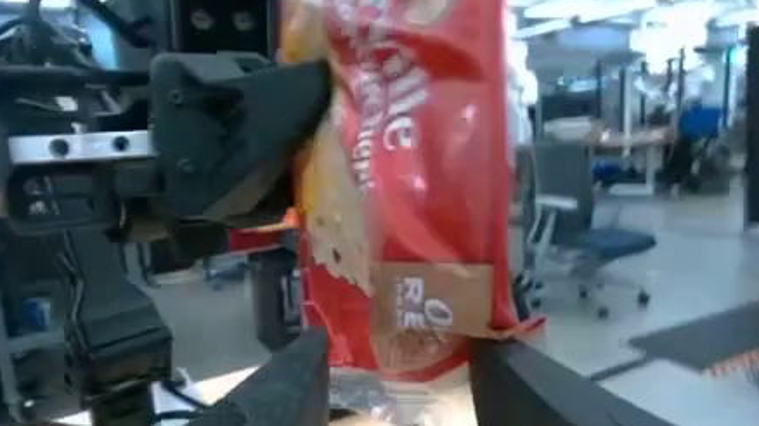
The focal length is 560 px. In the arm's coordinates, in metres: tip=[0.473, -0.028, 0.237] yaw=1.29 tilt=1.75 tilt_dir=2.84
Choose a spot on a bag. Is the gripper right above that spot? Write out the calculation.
Bag: pixel (404, 163)
Going straight down, the gripper lands at: (398, 346)
Gap right in the image ≈ 0.005 m
Gap up in the image ≈ 0.004 m
Image right, in the arm's axes = (cos(yaw), sin(yaw)) = (cos(1.29), sin(1.29)) = (0.277, 0.961)
Image up, in the arm's axes = (-sin(yaw), cos(yaw)) = (-0.961, 0.277)
Move = gap right × image right + gap up × image up = 0.005 × (0.277, 0.961) + 0.004 × (-0.961, 0.277) = (-0.002, 0.006) m
Target = tip + move = (0.473, -0.028) + (-0.002, 0.006) = (0.471, -0.022) m
Length of the move = √((-0.002)² + 0.006²) = 0.006 m
Lined up (within 0.02 m)? 0.006 < 0.02, so yes
